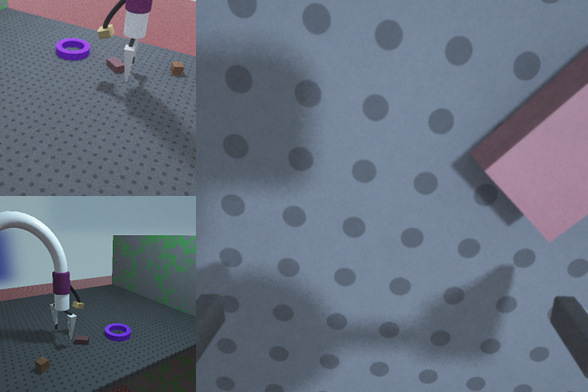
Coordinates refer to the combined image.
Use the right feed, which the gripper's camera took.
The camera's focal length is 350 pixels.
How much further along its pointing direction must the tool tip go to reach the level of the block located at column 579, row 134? The block located at column 579, row 134 is 0.007 m ahead.
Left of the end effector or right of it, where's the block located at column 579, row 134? The block located at column 579, row 134? right.
